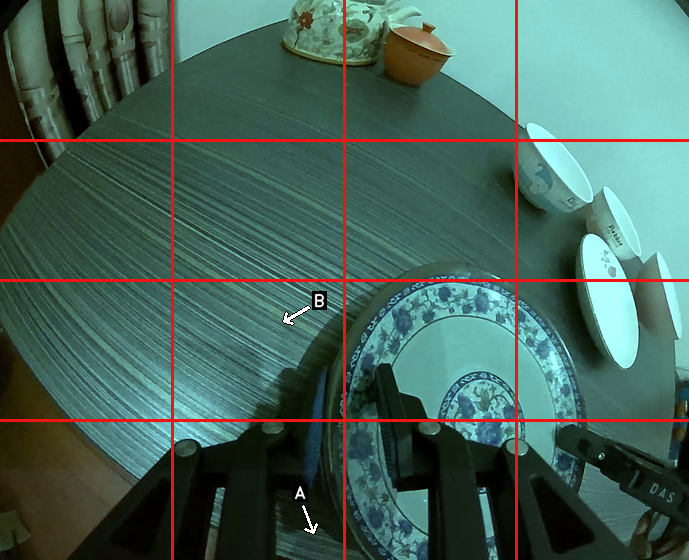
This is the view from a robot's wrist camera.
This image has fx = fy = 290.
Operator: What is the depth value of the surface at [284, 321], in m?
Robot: 0.17 meters
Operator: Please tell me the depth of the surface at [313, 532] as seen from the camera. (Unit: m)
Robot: 0.12 meters
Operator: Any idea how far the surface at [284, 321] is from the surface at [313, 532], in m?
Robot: 0.13 meters
